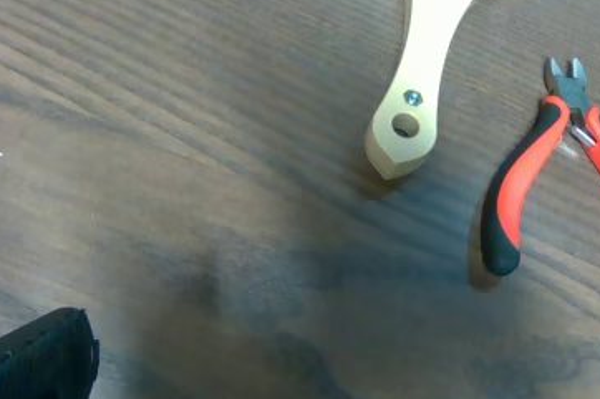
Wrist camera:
Determine the lateral and vertical displacement of the end effector required to align it with the wooden handle at (430,22) in the tool frame. No need to be exact.
Answer:
29mm to the right; 24mm up
How far should the end effector advance along its axis to be level with the wooden handle at (430,22)? No need to be exact.
Answer:
152mm
